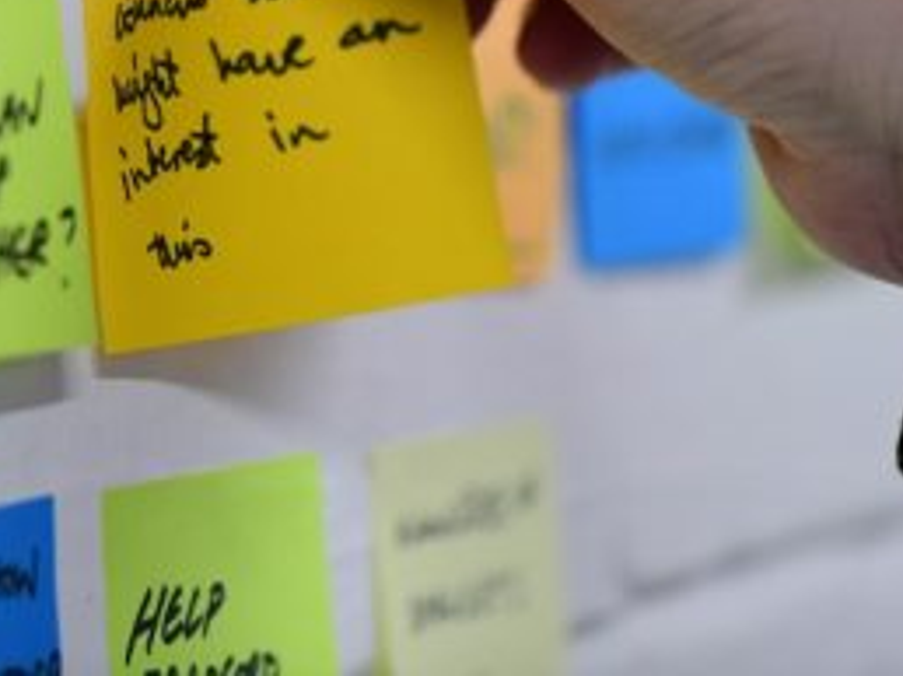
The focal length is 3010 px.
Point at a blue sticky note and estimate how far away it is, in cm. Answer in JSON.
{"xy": [656, 173], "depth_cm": 72.6}
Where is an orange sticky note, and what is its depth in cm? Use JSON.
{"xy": [523, 141], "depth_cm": 68.9}
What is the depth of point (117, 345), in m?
0.580
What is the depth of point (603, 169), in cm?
70.9
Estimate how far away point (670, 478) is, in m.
0.727
